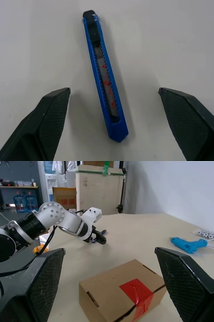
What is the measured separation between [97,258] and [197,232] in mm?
563

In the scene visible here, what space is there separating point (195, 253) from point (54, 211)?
48.8 centimetres

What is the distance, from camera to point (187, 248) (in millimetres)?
469

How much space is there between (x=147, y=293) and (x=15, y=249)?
10.95 inches

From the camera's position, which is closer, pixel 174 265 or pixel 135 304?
pixel 174 265

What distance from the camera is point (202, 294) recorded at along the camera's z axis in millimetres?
57

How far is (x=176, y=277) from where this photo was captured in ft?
0.24

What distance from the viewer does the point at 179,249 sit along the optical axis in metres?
0.48

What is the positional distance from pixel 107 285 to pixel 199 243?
1.471 feet

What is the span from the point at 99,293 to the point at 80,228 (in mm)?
201

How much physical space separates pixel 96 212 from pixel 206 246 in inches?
18.21

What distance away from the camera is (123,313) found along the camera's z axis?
186mm

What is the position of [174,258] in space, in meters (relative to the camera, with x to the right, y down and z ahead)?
(0.042, 0.010, 0.077)

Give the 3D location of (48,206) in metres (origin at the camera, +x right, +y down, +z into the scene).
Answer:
(-0.129, -0.081, 0.309)

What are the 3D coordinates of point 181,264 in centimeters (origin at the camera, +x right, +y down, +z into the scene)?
(4.2, 1.3, 7.1)

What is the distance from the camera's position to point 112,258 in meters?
0.41

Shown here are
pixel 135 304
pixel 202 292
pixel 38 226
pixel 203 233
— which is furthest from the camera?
pixel 203 233

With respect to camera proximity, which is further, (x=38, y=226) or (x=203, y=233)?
(x=203, y=233)

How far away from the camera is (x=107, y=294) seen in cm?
21.5

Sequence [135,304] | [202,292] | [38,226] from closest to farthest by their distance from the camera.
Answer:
[202,292] → [135,304] → [38,226]

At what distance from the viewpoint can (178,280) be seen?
0.07 m

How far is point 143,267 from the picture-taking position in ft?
0.94
